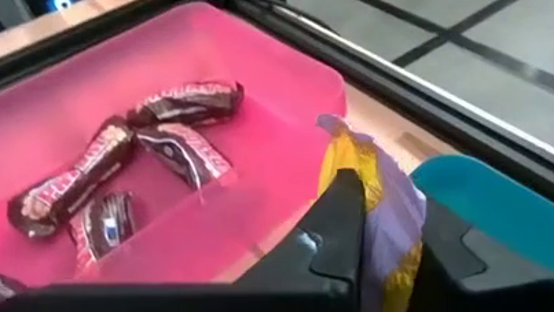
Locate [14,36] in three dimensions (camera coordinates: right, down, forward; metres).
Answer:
(-0.285, -0.132, 0.518)

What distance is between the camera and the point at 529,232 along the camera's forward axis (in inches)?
6.95

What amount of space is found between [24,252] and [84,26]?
10.54 inches

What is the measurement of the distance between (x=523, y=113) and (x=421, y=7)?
2.835 ft

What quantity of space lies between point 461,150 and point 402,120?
50 millimetres

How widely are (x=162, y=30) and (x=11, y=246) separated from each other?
0.18 m

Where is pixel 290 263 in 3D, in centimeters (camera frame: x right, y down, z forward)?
(0.2, 1.5, 6.4)

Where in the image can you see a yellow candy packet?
(370,215)

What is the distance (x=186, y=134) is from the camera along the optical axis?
0.31m

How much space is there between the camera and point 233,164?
320 mm

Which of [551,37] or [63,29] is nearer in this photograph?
[63,29]

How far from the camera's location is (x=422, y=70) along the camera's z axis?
5.595 ft

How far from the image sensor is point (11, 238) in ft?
1.05

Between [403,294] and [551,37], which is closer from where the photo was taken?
[403,294]

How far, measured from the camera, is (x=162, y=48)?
0.37m

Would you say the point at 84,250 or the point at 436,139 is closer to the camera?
the point at 84,250

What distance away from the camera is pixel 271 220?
0.27 metres

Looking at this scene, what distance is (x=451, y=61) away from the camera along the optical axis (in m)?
1.70
